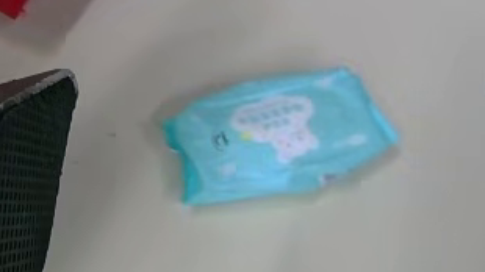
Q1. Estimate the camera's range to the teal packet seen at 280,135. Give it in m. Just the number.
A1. 0.258

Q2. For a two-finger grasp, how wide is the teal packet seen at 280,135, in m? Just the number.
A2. 0.051

